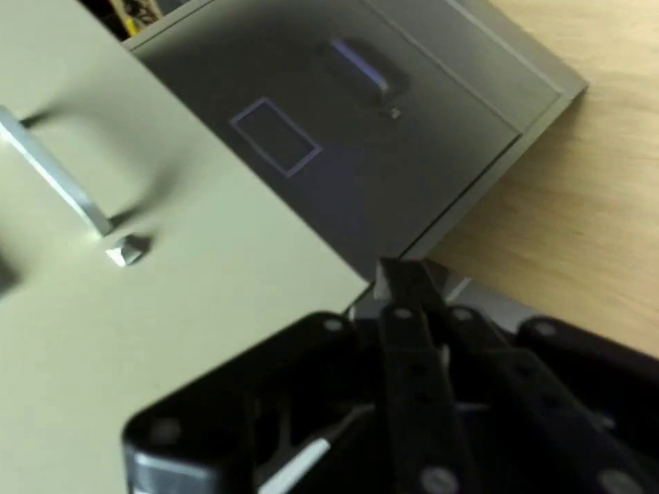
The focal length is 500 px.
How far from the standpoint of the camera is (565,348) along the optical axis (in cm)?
11.6

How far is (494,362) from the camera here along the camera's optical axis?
10.2cm

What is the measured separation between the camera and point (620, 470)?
7.3 centimetres

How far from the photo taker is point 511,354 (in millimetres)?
105

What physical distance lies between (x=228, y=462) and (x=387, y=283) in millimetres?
78

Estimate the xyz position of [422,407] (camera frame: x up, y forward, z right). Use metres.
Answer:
(-0.028, 0.087, 0.016)

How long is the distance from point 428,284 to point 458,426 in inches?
2.77

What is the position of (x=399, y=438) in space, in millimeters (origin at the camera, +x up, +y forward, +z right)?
(-29, 77, 11)

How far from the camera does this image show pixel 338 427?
0.120m

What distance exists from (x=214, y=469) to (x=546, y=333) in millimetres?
80

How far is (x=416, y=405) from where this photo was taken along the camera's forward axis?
0.287 feet

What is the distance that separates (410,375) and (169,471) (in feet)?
0.150

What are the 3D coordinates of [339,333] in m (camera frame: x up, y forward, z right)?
(-0.020, 0.117, 0.002)

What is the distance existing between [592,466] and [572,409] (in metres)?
0.015

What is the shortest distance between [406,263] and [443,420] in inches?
3.38

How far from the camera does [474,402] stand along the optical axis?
107 millimetres

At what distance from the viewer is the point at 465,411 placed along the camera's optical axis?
0.097 metres

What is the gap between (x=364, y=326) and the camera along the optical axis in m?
0.131
